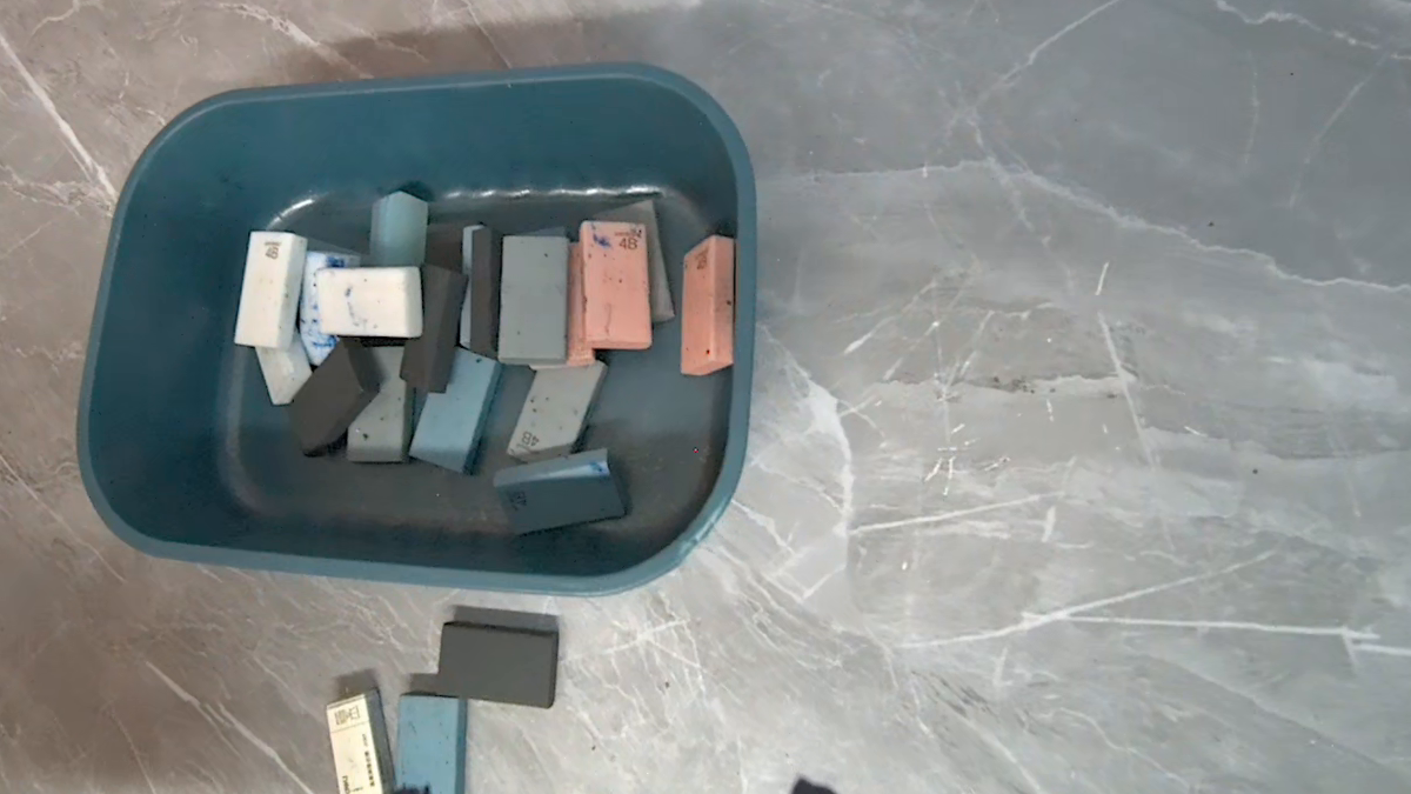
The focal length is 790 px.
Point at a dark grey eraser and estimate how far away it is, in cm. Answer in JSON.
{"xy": [343, 386], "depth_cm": 31.3}
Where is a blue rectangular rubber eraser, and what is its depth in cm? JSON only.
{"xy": [429, 748], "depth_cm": 29.6}
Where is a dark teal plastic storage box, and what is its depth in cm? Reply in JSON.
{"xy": [523, 151], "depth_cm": 31.4}
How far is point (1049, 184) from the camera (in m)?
0.291
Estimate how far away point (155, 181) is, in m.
0.311
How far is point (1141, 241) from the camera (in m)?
0.280
